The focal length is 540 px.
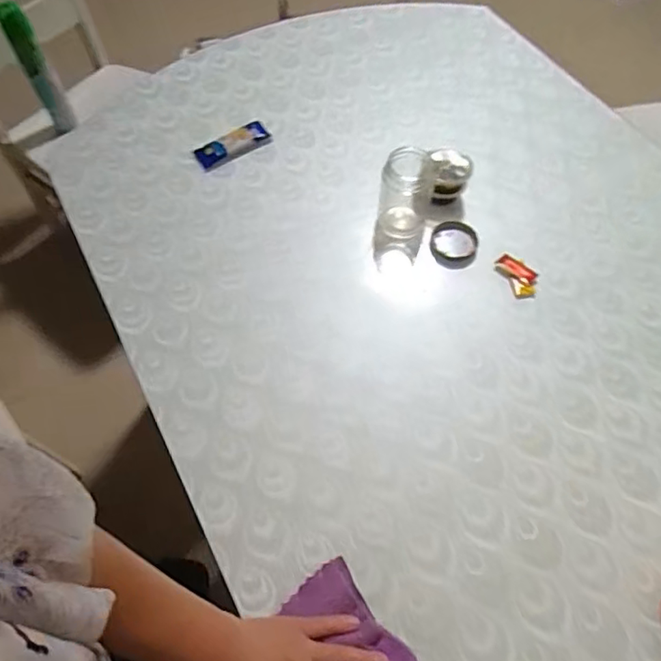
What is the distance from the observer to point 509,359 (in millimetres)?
676

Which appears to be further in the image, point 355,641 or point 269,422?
point 269,422

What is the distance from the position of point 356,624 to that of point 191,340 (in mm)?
377

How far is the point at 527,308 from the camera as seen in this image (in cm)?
71.3

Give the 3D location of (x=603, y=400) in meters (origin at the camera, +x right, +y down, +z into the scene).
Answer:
(0.321, 0.082, 0.641)

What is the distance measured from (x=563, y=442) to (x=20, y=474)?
533 mm

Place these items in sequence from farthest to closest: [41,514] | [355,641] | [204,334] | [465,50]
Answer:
1. [465,50]
2. [204,334]
3. [355,641]
4. [41,514]

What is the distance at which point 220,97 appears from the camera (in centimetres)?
94.1

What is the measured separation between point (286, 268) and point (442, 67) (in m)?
0.51

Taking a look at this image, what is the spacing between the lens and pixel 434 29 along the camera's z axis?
100.3 cm

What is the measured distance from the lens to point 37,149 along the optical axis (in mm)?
1322

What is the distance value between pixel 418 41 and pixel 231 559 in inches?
35.76

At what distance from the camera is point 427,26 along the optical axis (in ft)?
3.30

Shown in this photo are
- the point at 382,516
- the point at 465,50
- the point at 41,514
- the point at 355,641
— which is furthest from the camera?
the point at 465,50

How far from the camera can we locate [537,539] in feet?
1.85

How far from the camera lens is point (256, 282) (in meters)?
0.74

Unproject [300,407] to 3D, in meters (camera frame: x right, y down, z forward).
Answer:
(-0.036, 0.092, 0.649)

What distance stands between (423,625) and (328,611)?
94mm

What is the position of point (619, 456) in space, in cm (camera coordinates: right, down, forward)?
(32.3, 14.1, 61.0)

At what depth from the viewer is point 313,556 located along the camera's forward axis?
1.860 ft

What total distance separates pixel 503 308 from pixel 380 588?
1.239 feet

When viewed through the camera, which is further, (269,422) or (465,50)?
(465,50)

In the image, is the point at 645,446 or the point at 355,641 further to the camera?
the point at 645,446
